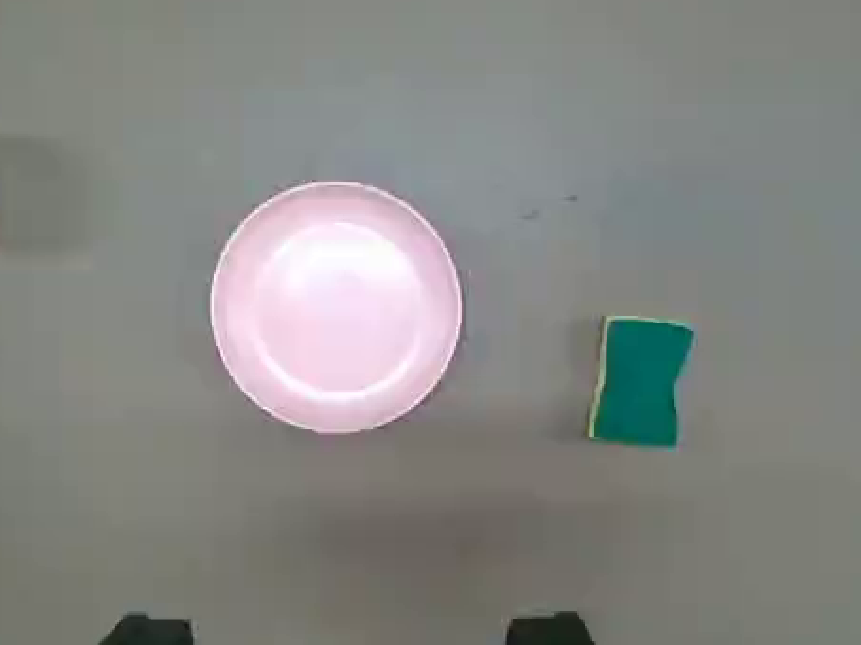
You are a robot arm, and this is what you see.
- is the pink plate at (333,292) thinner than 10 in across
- yep
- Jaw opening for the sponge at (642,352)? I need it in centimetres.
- 6.1 cm
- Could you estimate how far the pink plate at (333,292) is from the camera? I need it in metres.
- 0.595 m
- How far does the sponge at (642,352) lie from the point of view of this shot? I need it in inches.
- 23.1 in
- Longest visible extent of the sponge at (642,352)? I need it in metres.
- 0.103 m
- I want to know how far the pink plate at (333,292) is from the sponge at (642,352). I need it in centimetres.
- 25.3 cm
